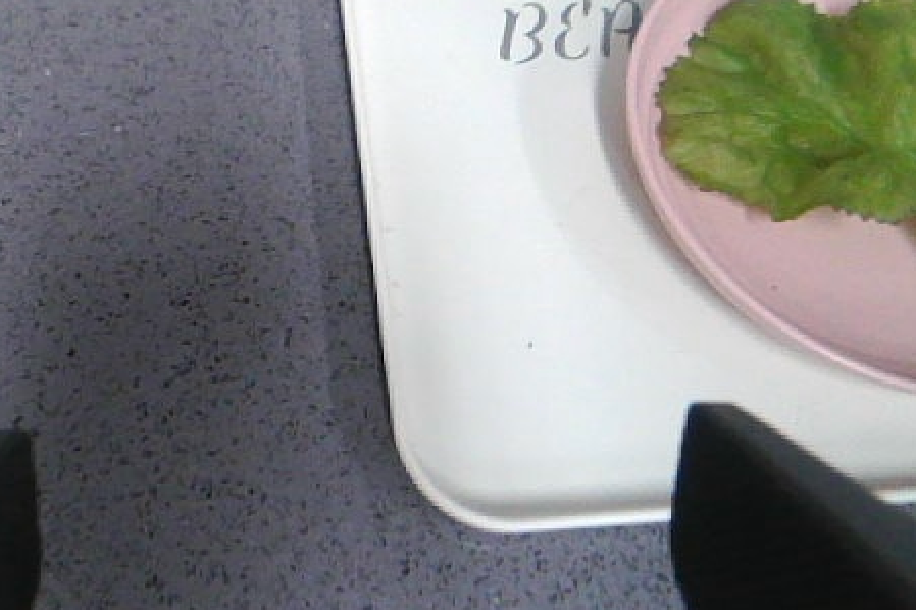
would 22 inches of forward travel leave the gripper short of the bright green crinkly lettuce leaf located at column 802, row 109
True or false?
false
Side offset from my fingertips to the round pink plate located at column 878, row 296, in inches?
right by 7.2
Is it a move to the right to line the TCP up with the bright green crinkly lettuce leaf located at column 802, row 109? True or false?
true
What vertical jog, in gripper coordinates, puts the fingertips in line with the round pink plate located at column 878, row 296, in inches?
down by 3.0
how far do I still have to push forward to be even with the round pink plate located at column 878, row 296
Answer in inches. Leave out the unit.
8.2
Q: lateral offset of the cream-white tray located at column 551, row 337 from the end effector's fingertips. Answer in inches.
right by 2.8
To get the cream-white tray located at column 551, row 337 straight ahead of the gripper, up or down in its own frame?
down
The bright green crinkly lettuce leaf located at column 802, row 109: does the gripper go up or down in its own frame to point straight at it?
down
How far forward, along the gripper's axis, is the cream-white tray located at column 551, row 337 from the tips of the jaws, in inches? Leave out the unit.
7.7
